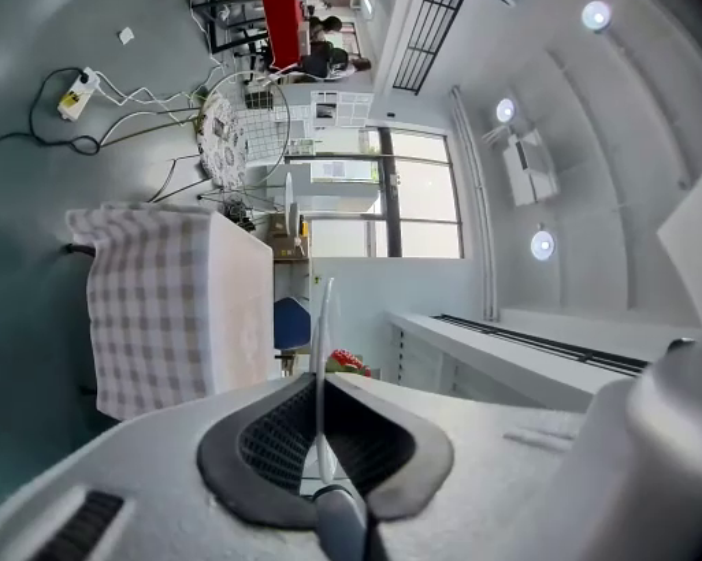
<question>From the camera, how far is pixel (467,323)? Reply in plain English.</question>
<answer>Measured from the camera, pixel (467,323) is 3.373 meters away.</answer>
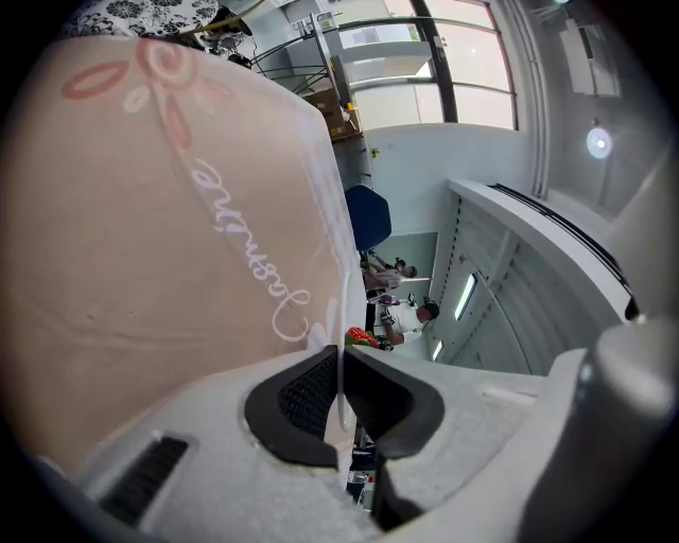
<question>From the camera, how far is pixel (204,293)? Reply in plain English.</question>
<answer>Measured from the camera, pixel (204,293) is 0.067 meters away.</answer>
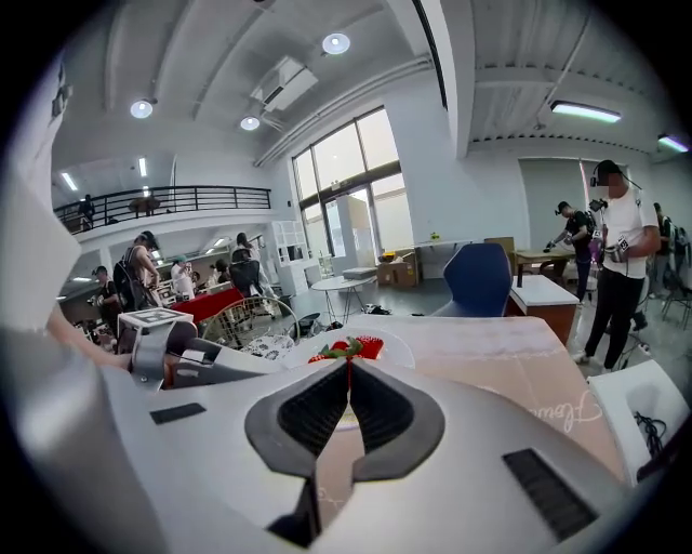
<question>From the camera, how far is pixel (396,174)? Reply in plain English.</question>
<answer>Measured from the camera, pixel (396,174) is 3.366 meters away.</answer>
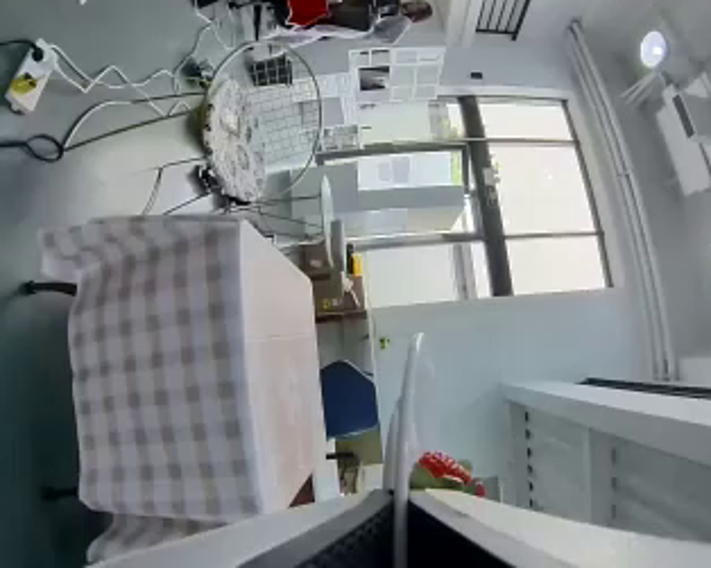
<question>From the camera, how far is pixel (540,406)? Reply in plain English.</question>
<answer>Measured from the camera, pixel (540,406) is 2.870 meters away.</answer>
